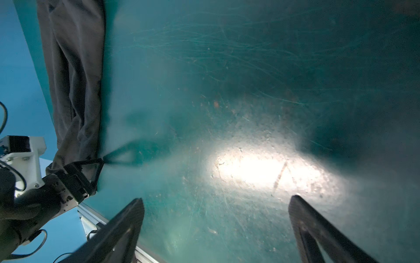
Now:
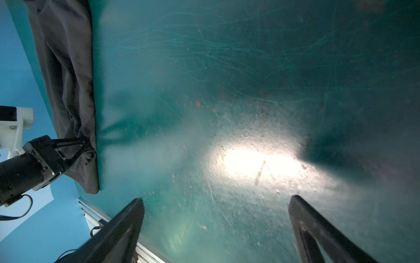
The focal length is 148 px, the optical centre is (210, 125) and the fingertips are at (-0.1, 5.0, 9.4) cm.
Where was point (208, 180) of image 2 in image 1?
[222, 183]
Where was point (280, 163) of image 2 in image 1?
[302, 166]
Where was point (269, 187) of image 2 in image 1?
[289, 191]
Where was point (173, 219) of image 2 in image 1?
[180, 223]
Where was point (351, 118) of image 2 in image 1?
[382, 121]
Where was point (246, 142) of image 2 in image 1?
[267, 144]
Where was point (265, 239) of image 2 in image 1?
[281, 245]
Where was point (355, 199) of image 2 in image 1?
[383, 202]
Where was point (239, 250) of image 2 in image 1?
[252, 256]
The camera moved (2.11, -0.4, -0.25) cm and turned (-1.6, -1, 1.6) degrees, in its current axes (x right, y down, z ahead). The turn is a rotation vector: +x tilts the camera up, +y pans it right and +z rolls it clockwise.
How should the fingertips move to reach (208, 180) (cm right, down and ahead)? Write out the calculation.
Same point in image 1: (222, 183)
Lens distortion: small
Corrected for the turn = (222, 183) rotated by (1.6, 1, -1.6) degrees = (226, 178)
Parallax in x = 226 - 208 = 18 px
Pixels from centre = 226 - 210 = 16 px
Depth = (focal length * move right - pixels from centre * move ahead) / parallax = (148 * 2.11 - 16 * (-0.25)) / 18 = (312.28 - (-4)) / 18 = 316.28 / 18 = 17.6 cm
Right of the camera: about -0.2 cm
Down from the camera: about 6.1 cm
From the fingertips = (right, down, depth) - fingertips = (-0.2, 6.1, 17.6) - (-0.1, 5.0, 9.4) = (-0.1, 1.1, 8.2) cm
Between the fingers? no
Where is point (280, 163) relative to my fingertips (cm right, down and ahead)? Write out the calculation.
Same point in image 1: (302, 166)
Lens distortion: small
Corrected for the turn = (302, 166) rotated by (1.6, 1, -1.6) degrees = (306, 159)
Parallax in x = 306 - 280 = 26 px
Pixels from centre = 306 - 210 = 96 px
Depth = (focal length * move right - pixels from centre * move ahead) / parallax = (148 * 2.11 - 96 * (-0.25)) / 26 = (312.28 - (-24)) / 26 = 336.28 / 26 = 12.9 cm
Right of the camera: about 6.1 cm
Down from the camera: about 3.1 cm
From the fingertips = (right, down, depth) - fingertips = (6.1, 3.1, 12.9) - (-0.1, 5.0, 9.4) = (6.2, -1.9, 3.5) cm
Between the fingers? no
